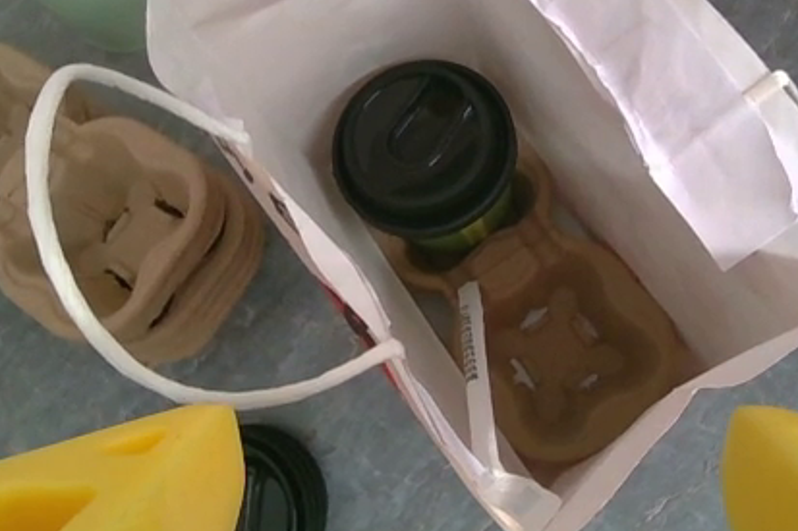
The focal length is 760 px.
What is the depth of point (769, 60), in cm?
49.7
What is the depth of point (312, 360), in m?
0.453
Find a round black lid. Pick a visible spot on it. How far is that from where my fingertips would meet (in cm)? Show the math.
Where the fingertips would meet: pixel (479, 441), depth ≈ 9.4 cm
Round black lid: pixel (426, 143), depth ≈ 35.3 cm
Forward = object depth - fingertip depth = 35.3 - 9.4 = 25.9 cm
Right of the fingertips ≈ -2.1 cm
Down from the fingertips ≈ -4.2 cm
Straight-line distance = √(forward² + right² + down²) = √(25.9² + (-2.1)² + (-4.2)²) = 26.3 cm
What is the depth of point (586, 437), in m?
0.401
